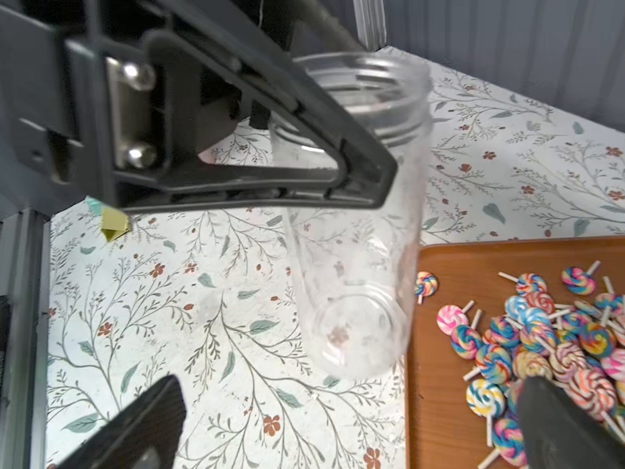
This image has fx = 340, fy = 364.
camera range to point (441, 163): 44.0 centimeters.
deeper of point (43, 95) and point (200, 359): Point (200, 359).
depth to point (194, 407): 33.5 centimeters.
